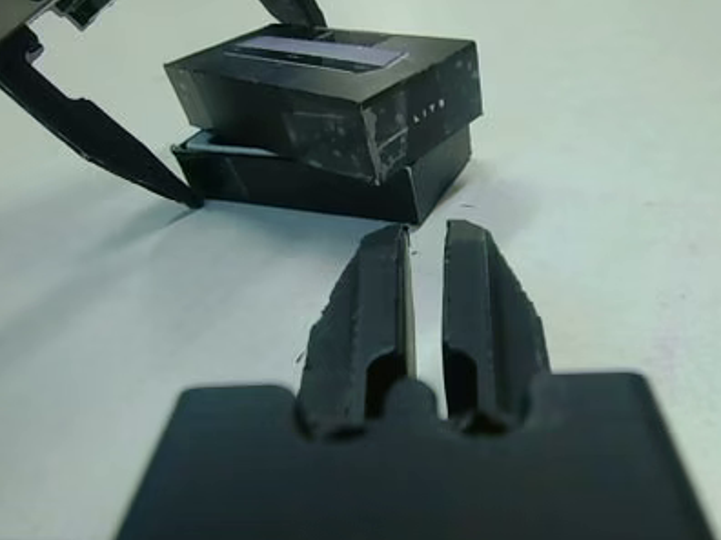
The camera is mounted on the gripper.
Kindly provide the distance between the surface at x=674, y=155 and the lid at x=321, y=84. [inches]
Estimated: 4.8 in.
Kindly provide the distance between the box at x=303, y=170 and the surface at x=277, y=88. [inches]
Estimated: 1.1 in.
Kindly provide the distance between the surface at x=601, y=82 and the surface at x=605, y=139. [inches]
Estimated: 2.2 in.
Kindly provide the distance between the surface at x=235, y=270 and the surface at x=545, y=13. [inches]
Estimated: 10.6 in.
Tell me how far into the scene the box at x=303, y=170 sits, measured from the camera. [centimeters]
Estimated at 19.2 cm.
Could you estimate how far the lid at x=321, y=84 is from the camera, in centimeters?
Depth: 17.0 cm.
